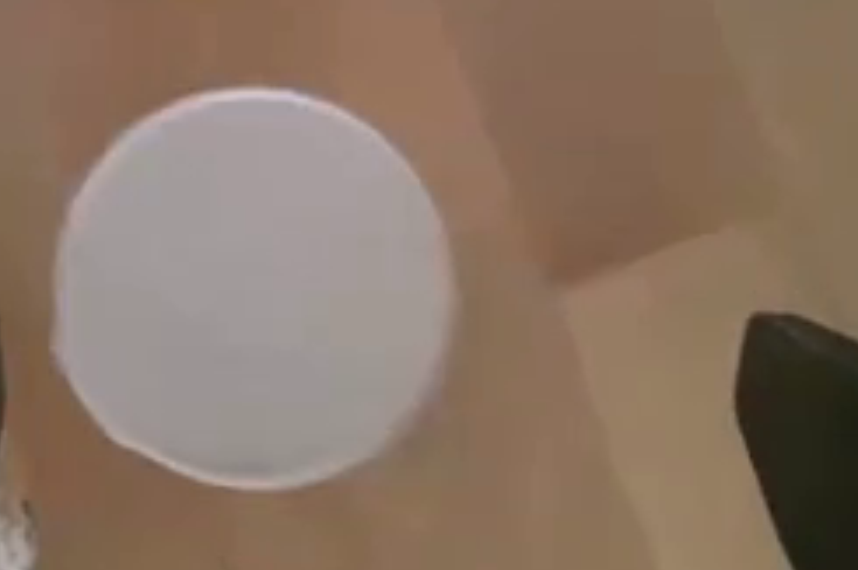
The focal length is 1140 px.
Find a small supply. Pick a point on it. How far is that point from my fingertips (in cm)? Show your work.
Where the fingertips would meet: pixel (382, 386), depth ≈ 10.9 cm
Small supply: pixel (257, 288), depth ≈ 13.3 cm
Forward = object depth − fingertip depth = 13.3 − 10.9 = 2.4 cm
Right of the fingertips ≈ -1.2 cm
Down from the fingertips ≈ -0.7 cm
Distance = √(forward² + right² + down²) = √(2.4² + (-1.2)² + (-0.7)²) = 2.8 cm
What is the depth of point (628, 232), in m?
0.201
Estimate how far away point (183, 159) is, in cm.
13.5
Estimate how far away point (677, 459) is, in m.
0.199
